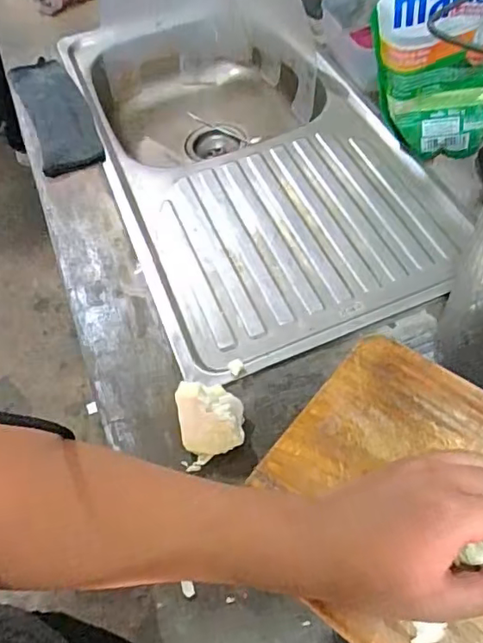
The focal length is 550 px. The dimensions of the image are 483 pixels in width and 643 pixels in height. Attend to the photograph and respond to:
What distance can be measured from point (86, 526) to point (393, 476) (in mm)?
163

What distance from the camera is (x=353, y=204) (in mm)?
727

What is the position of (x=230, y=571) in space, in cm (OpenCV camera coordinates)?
(-0.5, 13.1, 29.0)

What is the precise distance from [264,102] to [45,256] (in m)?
0.984

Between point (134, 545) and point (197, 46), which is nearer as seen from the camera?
point (134, 545)

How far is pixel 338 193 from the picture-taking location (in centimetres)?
73.9

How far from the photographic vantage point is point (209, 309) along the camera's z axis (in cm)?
63.5

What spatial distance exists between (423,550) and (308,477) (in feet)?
0.329

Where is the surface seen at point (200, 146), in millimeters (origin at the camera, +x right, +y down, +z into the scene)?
(-75, -325, 1023)

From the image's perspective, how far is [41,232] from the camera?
181.9cm

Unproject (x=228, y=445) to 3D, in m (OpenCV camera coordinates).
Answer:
(-0.012, 0.116, 0.520)

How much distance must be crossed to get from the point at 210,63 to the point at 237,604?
0.945 m

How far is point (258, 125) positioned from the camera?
3.683 feet

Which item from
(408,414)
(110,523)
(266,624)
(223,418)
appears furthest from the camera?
(223,418)

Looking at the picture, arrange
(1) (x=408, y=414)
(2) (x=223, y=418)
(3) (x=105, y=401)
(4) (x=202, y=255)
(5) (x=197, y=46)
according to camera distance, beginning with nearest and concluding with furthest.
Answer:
(1) (x=408, y=414)
(2) (x=223, y=418)
(3) (x=105, y=401)
(4) (x=202, y=255)
(5) (x=197, y=46)

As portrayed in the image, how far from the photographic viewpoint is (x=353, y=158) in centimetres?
76.8

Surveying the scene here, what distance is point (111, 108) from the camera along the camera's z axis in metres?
1.052

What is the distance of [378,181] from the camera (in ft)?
2.430

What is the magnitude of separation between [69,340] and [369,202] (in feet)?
4.070

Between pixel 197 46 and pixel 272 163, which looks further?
pixel 197 46

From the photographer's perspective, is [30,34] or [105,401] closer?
[105,401]

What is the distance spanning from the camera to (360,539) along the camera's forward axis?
28.4 centimetres

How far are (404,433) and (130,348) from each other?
1.138ft
